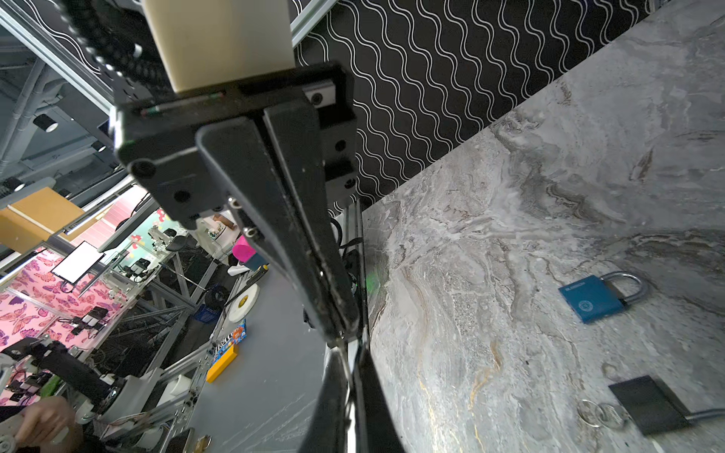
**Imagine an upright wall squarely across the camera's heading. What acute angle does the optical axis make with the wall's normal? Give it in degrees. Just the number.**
30

